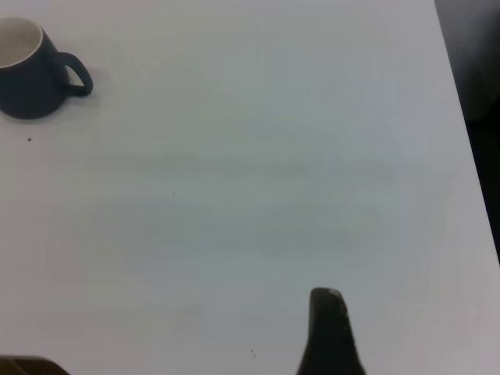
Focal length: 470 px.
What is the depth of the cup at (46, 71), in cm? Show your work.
Physical size: about 9.5 cm
Edge pixels: (46, 34), (46, 115)
Apparent size = 115 - 34 = 81 px
Distance from the camera = focal length * physical size / apparent size = 470 * 9.5 / 81 = 55.1 cm
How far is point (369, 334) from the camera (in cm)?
45.1
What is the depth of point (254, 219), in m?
0.51
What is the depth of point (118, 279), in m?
0.47
